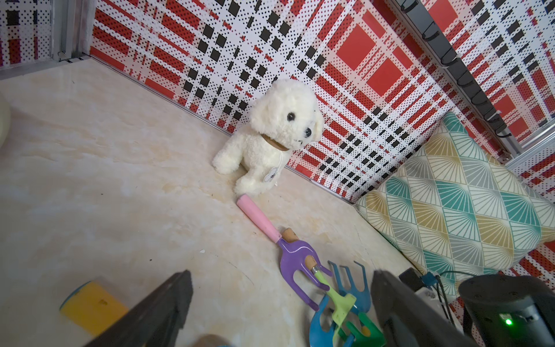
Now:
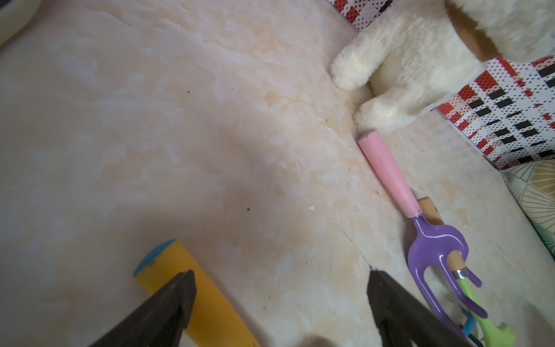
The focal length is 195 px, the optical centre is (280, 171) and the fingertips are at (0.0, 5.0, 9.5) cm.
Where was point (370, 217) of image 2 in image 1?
[250, 249]
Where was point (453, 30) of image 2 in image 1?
[264, 139]
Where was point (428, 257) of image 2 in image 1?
[294, 265]
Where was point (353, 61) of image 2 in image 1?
[225, 157]
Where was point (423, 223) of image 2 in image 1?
[285, 244]
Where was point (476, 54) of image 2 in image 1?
[278, 148]
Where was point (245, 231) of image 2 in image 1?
[148, 274]
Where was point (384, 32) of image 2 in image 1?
[236, 142]
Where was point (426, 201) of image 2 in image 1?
[288, 230]
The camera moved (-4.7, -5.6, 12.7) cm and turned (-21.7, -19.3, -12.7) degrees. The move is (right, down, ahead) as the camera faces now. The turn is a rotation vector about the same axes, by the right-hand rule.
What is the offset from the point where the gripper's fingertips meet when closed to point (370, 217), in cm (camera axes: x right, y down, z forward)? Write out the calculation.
In image 1: (250, 249)
Lens distortion: small
Without the rotation = (250, 249) rotated by (21.7, 19.3, 12.7) degrees = (309, 170)
Shift in x = 309 - 370 = -61 px
Pixels from centre = 309 - 280 = 29 px
Depth = (focal length × move right - pixels from centre × move ahead) / shift = (195 × (-4.7) - 29 × 12.7) / (-61) = (-916.5 - 368.3) / (-61) = -1284.8 / (-61) = 21.1 cm
Right of the camera ≈ 9.7 cm
Down from the camera ≈ 4.6 cm
From the fingertips = (right, down, depth) - fingertips = (9.7, 4.6, 21.1) - (0.0, 5.0, 9.5) = (9.7, -0.4, 11.6) cm
Is that point where the fingertips would close? no
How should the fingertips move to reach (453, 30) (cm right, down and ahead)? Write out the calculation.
In image 1: (264, 139)
Lens distortion: small
Without the rotation = (264, 139) rotated by (21.7, 19.3, 12.7) degrees = (353, 55)
Shift in x = 353 - 453 = -100 px
Pixels from centre = 353 - 280 = 73 px
Depth = (focal length × move right - pixels from centre × move ahead) / shift = (195 × (-4.7) - 73 × 12.7) / (-100) = (-916.5 - 927.1) / (-100) = -1843.6 / (-100) = 18.4 cm
Right of the camera ≈ 16.4 cm
Down from the camera ≈ -12.5 cm
From the fingertips = (right, down, depth) - fingertips = (16.4, -12.5, 18.4) - (0.0, 5.0, 9.5) = (16.4, -17.5, 8.9) cm
Is that point where the fingertips would close? no
